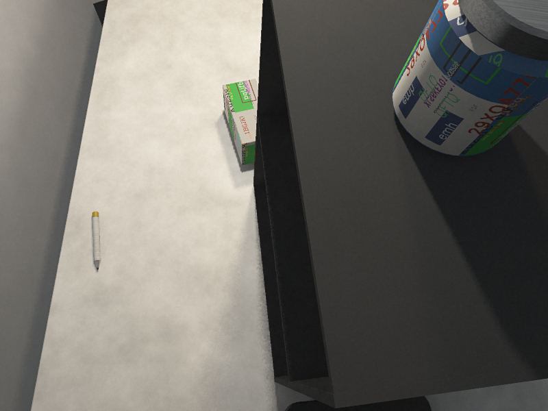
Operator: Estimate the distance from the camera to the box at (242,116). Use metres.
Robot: around 0.667 m
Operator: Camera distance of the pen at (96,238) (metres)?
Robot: around 0.633 m
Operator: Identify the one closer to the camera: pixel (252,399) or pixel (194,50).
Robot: pixel (252,399)
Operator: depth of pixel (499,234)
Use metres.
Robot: around 0.237 m
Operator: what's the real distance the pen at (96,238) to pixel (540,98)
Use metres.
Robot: around 0.615 m
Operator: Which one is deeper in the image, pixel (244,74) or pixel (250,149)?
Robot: pixel (244,74)
